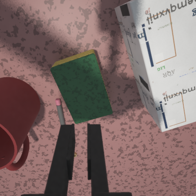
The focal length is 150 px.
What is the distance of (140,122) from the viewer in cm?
28.7

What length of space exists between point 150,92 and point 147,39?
6.2 centimetres

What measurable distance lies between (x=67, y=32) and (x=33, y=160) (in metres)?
0.264

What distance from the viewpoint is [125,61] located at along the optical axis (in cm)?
23.1

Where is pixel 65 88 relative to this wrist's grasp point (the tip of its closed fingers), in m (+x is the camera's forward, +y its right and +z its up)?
(0.073, -0.030, 0.043)

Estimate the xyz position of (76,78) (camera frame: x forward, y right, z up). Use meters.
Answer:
(0.201, -0.028, 0.025)

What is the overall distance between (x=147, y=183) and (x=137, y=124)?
0.182m

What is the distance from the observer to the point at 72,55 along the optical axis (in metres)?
0.221

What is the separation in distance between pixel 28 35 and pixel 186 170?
41.7 centimetres

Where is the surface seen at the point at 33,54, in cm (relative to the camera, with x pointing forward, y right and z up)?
(21.6, -9.4, 6.4)

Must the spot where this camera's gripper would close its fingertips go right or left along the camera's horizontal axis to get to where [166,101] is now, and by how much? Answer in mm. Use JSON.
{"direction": "right", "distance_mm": 91}

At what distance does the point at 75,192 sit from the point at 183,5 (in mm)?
414

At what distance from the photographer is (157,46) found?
14.7 centimetres

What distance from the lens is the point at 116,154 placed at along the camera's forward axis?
12.62 inches

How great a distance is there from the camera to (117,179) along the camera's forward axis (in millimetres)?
359

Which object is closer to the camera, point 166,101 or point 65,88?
point 166,101

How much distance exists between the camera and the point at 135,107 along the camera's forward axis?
0.888 ft

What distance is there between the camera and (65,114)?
0.267 m

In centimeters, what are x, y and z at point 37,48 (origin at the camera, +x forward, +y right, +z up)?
(21.3, -8.7, 7.1)

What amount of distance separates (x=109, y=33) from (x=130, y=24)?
63 millimetres

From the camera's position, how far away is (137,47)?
0.157m
